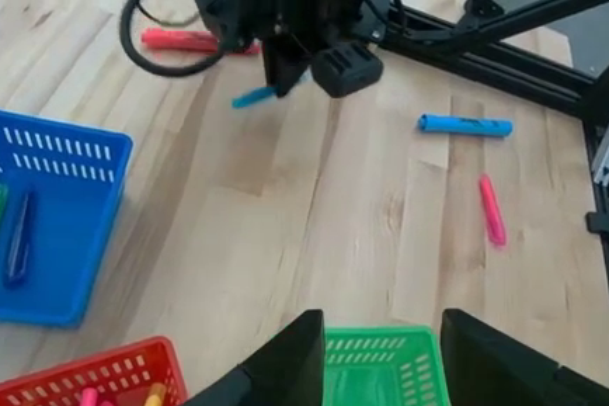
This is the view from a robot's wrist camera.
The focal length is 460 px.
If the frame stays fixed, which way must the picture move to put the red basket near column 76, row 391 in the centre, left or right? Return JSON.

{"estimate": "right"}

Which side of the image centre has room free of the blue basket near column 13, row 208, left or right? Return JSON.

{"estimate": "right"}

